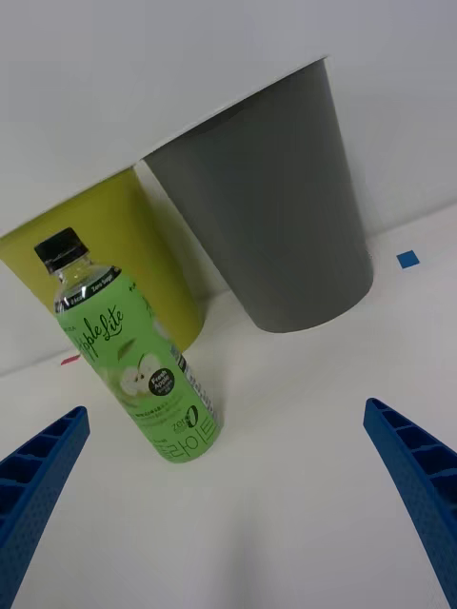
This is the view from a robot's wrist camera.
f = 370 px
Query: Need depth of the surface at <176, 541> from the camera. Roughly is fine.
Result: It's about 10 inches away.
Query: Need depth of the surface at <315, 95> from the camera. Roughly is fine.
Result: It's about 12 inches away.
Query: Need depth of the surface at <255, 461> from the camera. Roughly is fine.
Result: It's about 11 inches away.
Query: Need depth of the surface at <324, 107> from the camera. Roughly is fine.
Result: It's about 13 inches away.
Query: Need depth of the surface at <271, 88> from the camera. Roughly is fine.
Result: It's about 11 inches away.
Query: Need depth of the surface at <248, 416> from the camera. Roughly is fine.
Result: It's about 13 inches away.
